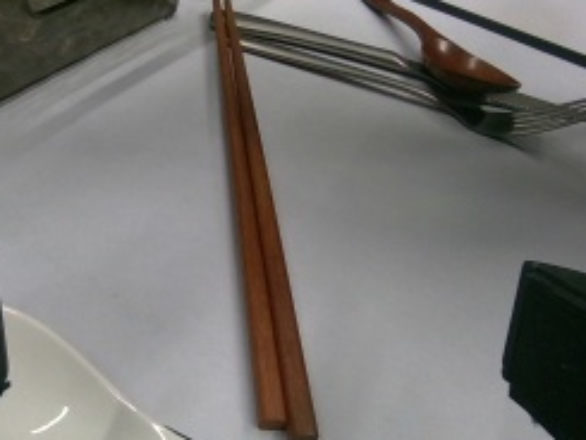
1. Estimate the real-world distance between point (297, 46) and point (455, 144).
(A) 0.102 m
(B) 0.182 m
A
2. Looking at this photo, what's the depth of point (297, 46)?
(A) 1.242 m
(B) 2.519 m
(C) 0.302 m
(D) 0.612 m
C
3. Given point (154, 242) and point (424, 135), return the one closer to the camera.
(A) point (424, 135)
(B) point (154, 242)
B
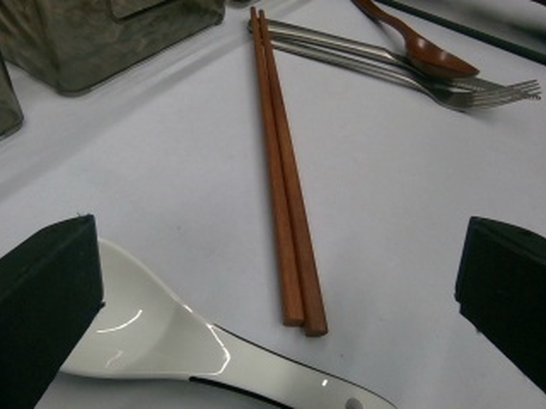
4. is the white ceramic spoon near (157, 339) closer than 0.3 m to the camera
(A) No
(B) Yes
B
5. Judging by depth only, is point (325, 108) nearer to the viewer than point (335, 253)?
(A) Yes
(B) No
B
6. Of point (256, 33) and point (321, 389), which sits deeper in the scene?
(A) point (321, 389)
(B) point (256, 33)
B
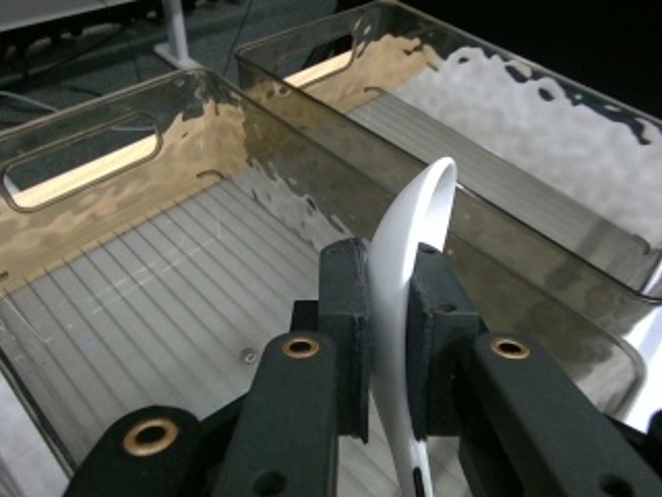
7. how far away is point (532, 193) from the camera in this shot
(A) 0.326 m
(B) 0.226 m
A
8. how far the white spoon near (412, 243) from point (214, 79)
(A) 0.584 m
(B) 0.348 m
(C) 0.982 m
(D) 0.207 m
D
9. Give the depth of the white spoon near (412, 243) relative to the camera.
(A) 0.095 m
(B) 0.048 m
A
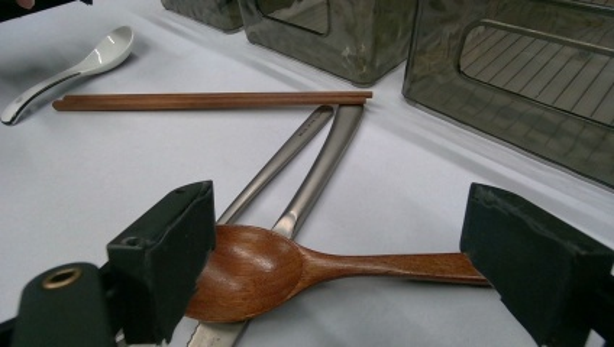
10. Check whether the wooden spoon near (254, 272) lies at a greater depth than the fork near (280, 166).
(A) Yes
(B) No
B
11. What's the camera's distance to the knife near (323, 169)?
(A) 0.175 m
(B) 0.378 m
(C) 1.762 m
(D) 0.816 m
A
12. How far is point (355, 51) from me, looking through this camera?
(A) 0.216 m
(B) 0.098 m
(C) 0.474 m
A
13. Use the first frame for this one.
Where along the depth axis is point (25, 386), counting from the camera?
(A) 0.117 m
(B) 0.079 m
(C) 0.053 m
A
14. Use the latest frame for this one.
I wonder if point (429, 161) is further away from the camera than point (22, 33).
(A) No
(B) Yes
A
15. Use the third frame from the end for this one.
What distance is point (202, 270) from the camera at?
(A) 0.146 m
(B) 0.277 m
A
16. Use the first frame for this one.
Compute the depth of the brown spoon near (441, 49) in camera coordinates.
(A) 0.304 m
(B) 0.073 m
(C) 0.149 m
A
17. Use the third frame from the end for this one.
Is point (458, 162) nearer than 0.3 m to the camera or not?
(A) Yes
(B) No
A
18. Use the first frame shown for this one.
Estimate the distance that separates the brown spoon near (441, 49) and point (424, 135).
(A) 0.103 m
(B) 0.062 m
B
